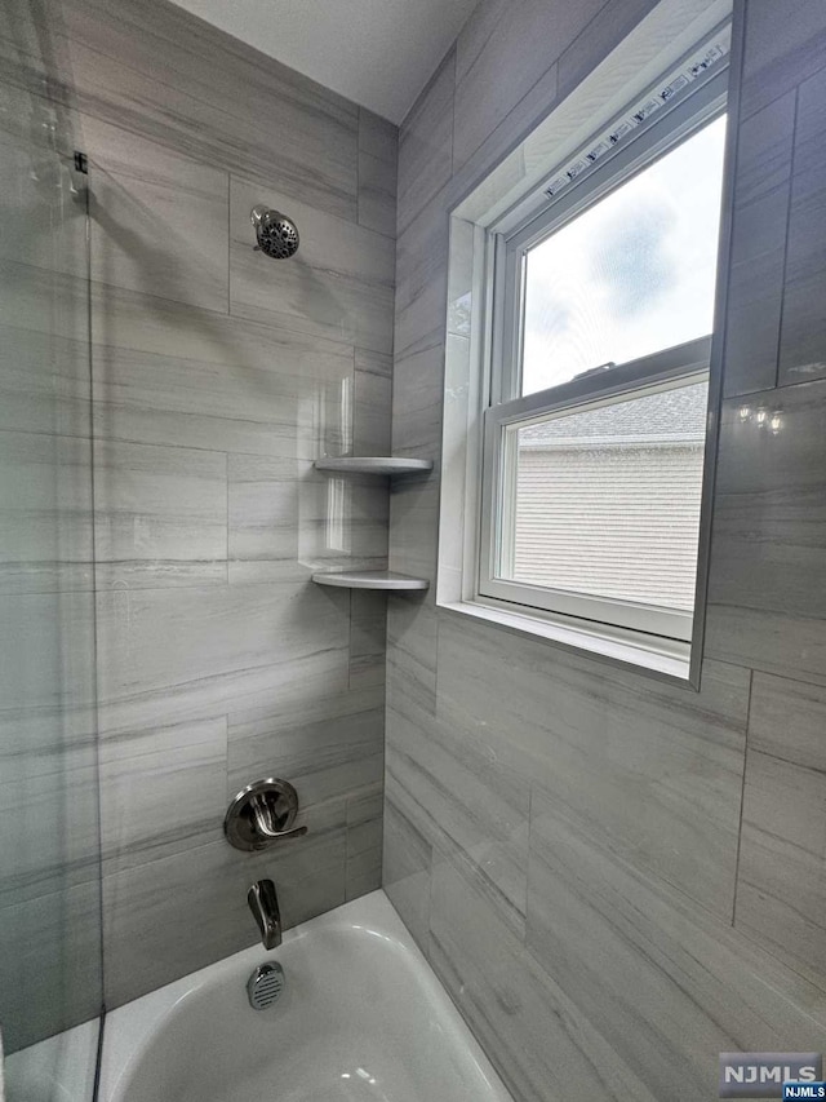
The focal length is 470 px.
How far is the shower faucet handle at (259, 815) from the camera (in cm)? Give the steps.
Endpoints: (222, 828), (299, 800)
Real size ~ 20.9 cm
Size in pixels = sqrt((299 - 222)**2 + (828 - 800)**2) = 82 px
Distance = focal length * real size / size in pixels = 470 * 20.9 / 82 = 119.8 cm
